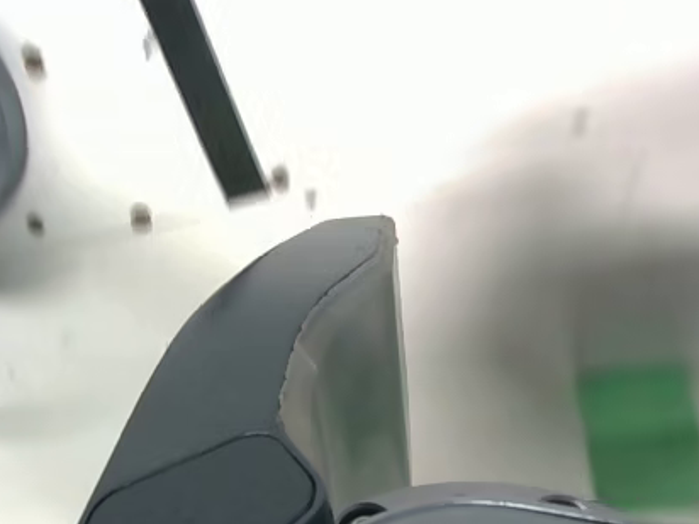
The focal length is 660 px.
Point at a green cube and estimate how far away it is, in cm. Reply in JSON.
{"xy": [640, 436], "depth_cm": 23.1}
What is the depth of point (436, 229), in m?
0.252
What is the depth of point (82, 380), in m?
0.320
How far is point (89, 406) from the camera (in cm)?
32.7
